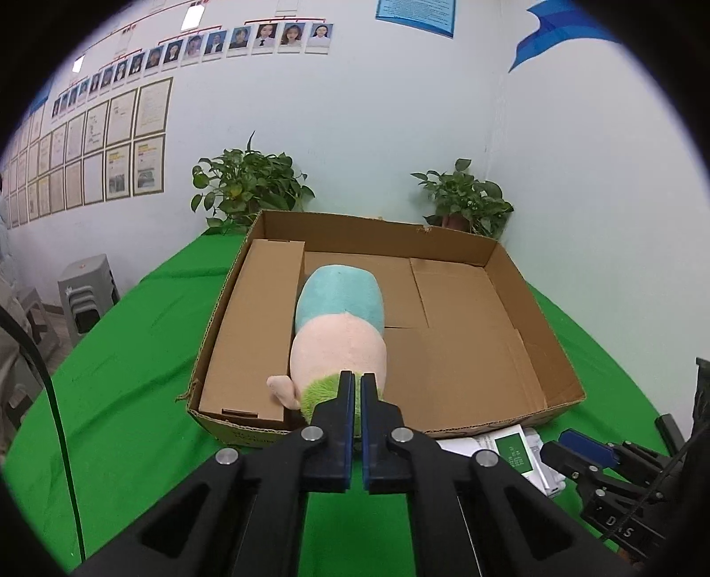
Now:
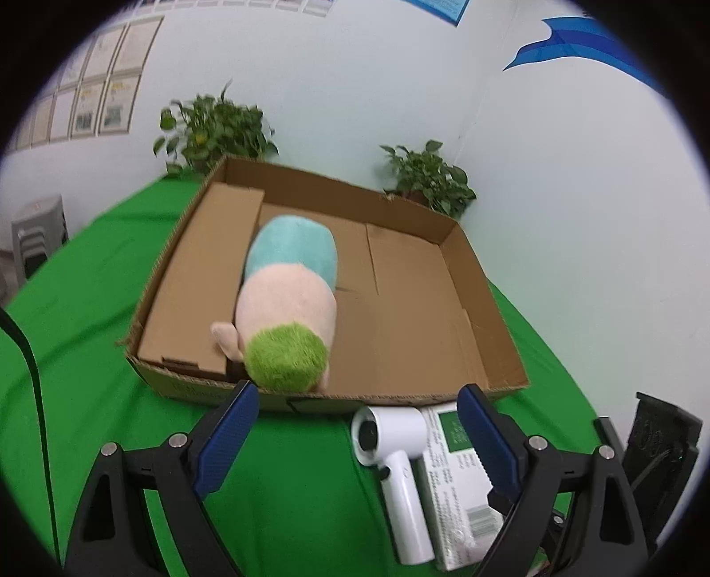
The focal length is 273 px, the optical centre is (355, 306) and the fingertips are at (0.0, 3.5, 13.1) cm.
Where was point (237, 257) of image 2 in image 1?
[286, 310]
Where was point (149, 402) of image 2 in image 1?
[212, 449]
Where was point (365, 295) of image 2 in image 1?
[416, 330]
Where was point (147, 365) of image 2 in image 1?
[208, 417]
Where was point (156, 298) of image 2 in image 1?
[212, 356]
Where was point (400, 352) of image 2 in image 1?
[455, 383]
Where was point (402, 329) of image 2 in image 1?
[455, 360]
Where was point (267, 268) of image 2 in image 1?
[316, 319]
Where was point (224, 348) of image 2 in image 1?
[281, 398]
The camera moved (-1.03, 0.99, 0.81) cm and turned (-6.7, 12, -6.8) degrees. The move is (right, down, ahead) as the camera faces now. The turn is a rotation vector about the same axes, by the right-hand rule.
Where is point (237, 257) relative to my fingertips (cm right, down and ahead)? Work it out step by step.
Same point in image 1: (286, 310)
Lens distortion: too large to triangulate
Estimated depth ≈ 26.8 cm
Right of the camera ≈ -12.6 cm
Down from the camera ≈ -5.2 cm
From the fingertips = (right, down, depth) - fingertips = (-12.6, -5.2, 26.8) - (0.0, 3.5, 13.1) = (-12.6, -8.7, 13.7) cm
Between the fingers? no
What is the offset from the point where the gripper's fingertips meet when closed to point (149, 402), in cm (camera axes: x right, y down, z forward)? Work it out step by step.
Same point in image 1: (212, 449)
Lens distortion: too large to triangulate
Estimated depth ≈ 20.2 cm
Right of the camera ≈ -20.6 cm
Down from the camera ≈ 9.6 cm
From the fingertips = (right, down, depth) - fingertips = (-20.6, 9.6, 20.2) - (0.0, 3.5, 13.1) = (-20.6, 6.1, 7.1) cm
Between the fingers? no
